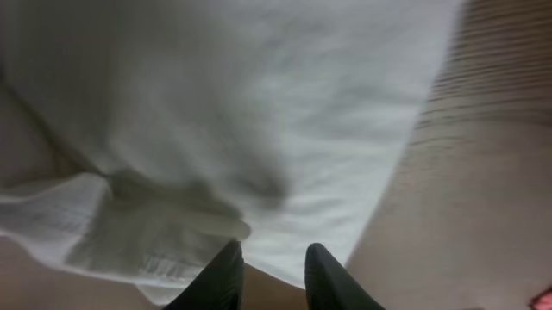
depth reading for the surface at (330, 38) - 11 cm
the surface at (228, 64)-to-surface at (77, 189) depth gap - 3 cm
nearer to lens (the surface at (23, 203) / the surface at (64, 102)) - the surface at (64, 102)
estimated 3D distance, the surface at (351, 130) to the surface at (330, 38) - 5 cm
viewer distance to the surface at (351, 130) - 14 cm
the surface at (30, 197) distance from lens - 14 cm
